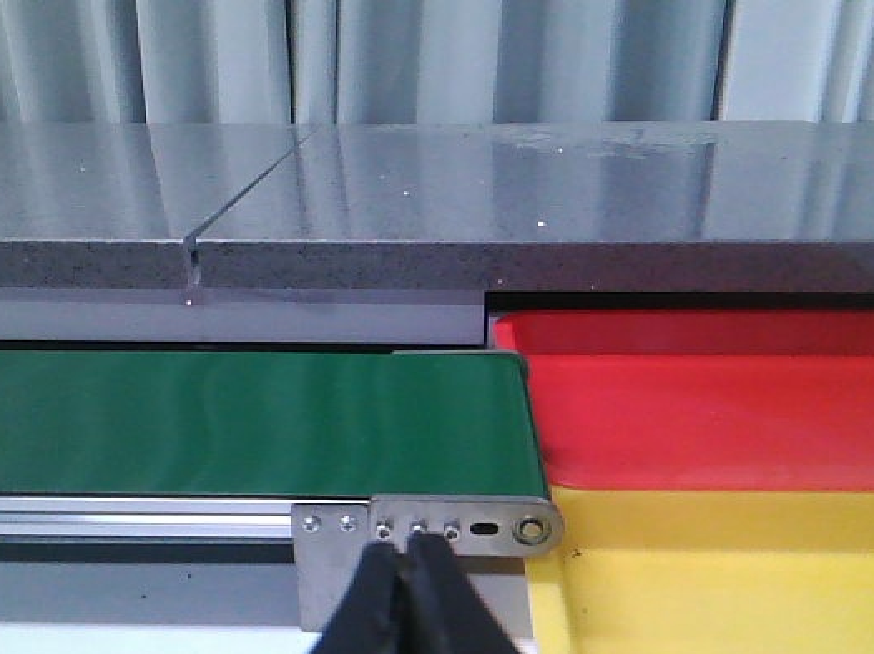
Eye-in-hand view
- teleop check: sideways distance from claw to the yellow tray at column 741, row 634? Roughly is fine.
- 145 mm to the right.
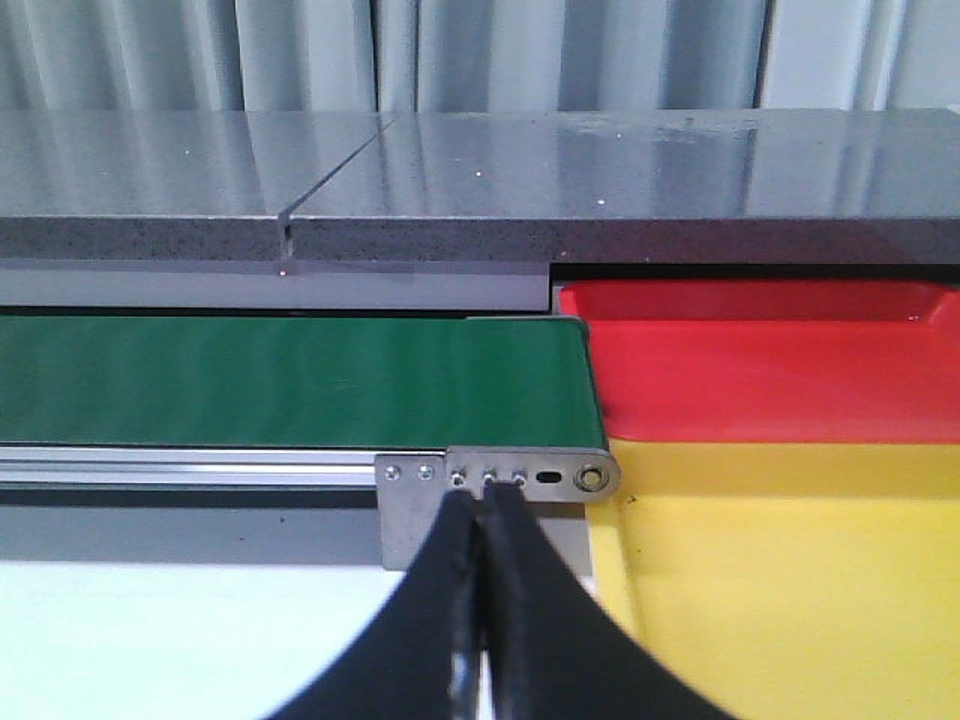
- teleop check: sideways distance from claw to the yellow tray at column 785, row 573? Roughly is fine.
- 145 mm to the right.
